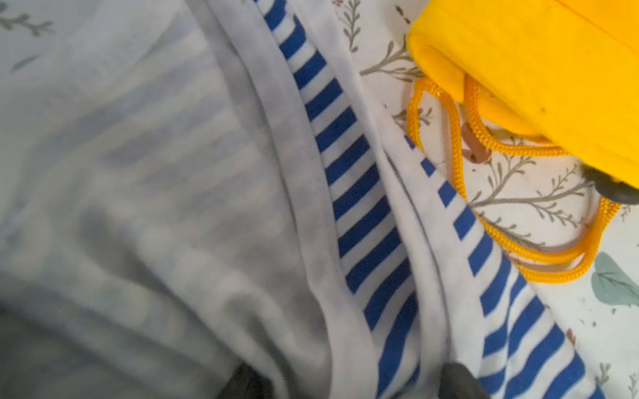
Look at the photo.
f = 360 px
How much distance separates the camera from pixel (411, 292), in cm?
9.6 centimetres.
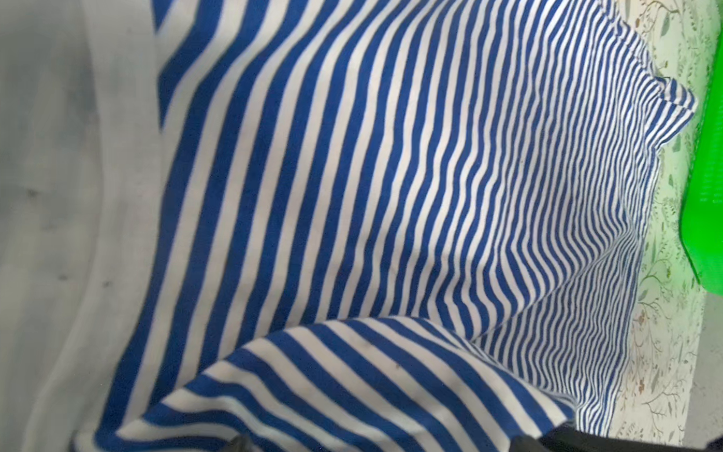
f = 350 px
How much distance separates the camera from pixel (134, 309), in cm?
9.2 centimetres.
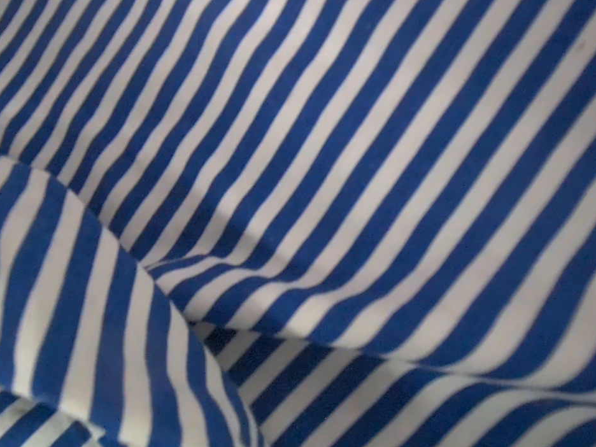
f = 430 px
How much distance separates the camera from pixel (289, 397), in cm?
10.2 centimetres.
